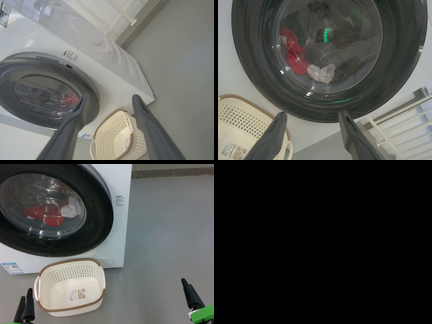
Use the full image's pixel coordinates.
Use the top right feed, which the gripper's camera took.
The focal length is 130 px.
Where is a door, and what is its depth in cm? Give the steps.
Pixel: (253, 66)
Edges: (240, 61), (417, 61)
Size in the image = 417 - 240 = 177 px
Physical size ≈ 44.5 cm
Distance from the camera = focal length × physical size / size in the image = 130 × 44.5 / 177 = 32.7 cm
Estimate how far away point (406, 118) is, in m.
1.277
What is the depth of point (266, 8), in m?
0.293
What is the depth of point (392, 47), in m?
0.307
